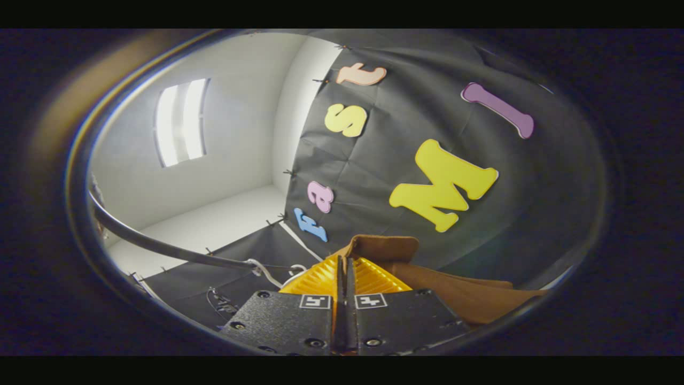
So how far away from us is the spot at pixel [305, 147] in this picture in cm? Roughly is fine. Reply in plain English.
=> Close to 76 cm.
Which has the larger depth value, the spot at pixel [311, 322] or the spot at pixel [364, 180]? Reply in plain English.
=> The spot at pixel [364, 180].
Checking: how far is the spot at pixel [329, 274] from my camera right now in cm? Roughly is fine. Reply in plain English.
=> Depth: 11 cm.
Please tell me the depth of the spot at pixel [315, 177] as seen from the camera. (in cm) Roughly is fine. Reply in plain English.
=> It's about 82 cm away.
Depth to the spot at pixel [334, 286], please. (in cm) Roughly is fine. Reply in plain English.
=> The depth is 9 cm.
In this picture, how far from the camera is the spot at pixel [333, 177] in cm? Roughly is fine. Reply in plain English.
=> 74 cm from the camera.
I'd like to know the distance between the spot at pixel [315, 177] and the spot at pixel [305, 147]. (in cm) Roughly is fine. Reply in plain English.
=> Roughly 19 cm in a straight line.
